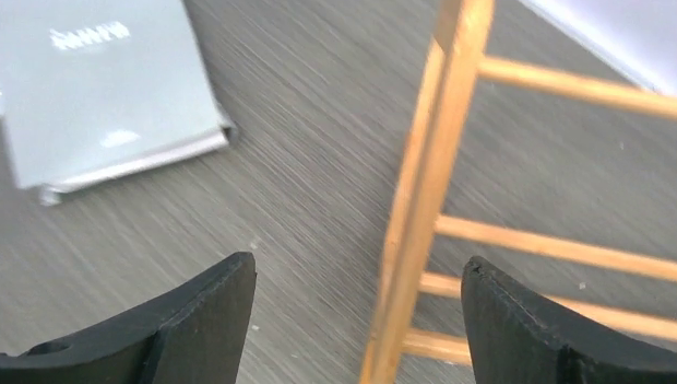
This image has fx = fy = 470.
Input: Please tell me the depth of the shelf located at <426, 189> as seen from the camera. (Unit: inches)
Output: 7.8
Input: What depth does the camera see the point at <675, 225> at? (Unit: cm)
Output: 40.1
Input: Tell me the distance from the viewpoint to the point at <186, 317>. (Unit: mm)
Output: 95
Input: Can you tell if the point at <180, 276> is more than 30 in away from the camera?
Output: no
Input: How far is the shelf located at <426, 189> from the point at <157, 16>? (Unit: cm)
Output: 32.8
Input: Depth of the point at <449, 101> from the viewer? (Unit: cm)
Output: 18.3
